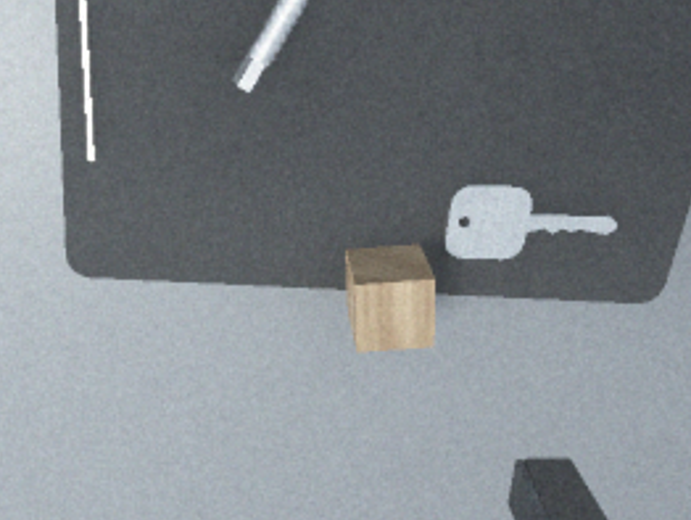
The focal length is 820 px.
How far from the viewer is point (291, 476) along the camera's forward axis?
1.085ft

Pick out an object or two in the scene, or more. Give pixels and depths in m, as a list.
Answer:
- key [505,220]: 0.283 m
- cube [391,299]: 0.267 m

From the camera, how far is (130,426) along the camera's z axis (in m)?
0.311

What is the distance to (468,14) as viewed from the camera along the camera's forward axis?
10.00 inches

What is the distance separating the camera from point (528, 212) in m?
0.283

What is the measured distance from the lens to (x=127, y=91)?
251 mm
